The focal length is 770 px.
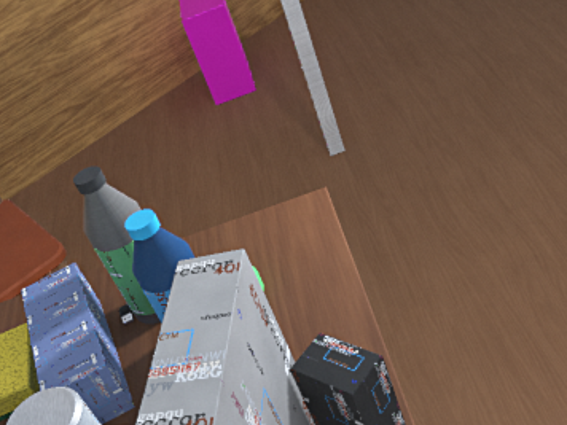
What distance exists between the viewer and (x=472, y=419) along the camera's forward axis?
1621mm

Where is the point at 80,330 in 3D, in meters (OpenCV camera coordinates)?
(-0.209, 0.121, 0.774)

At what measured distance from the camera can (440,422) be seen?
163.7cm

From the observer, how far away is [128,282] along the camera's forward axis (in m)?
0.814

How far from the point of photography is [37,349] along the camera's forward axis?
771mm

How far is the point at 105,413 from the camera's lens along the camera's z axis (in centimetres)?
74.8

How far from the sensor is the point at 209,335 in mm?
503

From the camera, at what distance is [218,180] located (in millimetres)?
2660

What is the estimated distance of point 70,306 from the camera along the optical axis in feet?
2.660

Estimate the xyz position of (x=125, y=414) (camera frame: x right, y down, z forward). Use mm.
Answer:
(-160, 204, 756)

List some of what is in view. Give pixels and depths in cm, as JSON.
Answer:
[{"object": "box", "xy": [349, 397], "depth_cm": 57.7}, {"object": "sponge", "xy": [3, 373], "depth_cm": 81.4}]
